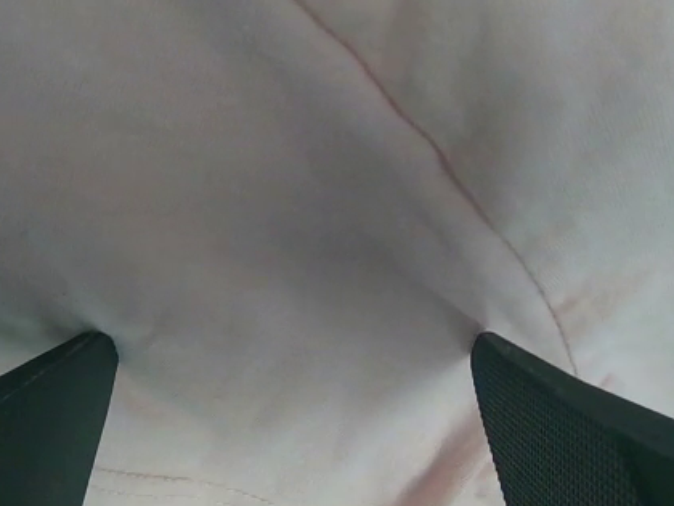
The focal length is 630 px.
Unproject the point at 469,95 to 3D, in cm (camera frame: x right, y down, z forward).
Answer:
(2.5, -3.0, 12.3)

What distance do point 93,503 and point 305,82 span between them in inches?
5.15

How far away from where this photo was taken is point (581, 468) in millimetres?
94

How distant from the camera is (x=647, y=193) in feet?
0.464

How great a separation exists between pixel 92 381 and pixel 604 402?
0.099m

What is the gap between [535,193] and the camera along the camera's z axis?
137 millimetres

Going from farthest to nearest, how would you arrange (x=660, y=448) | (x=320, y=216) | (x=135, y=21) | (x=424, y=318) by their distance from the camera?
(x=424, y=318)
(x=320, y=216)
(x=135, y=21)
(x=660, y=448)

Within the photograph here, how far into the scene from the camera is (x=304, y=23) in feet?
0.364

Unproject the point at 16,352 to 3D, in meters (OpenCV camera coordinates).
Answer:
(-0.072, 0.022, 0.136)

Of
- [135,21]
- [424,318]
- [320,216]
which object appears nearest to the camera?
[135,21]

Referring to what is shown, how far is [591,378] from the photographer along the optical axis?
175mm

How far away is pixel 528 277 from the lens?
0.151 metres

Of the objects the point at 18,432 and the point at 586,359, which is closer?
the point at 18,432

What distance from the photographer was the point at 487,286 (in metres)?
0.151

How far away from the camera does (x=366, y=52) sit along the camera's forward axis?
0.382 ft

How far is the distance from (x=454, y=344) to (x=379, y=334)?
2.0 centimetres

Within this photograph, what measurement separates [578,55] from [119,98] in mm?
85

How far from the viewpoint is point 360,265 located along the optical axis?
143mm

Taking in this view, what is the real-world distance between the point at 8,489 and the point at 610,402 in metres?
0.095

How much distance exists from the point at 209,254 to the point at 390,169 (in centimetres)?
4.2

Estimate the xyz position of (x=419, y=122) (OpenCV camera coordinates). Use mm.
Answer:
(16, -26, 126)

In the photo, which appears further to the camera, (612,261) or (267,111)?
(612,261)

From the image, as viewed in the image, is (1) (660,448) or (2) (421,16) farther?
(2) (421,16)
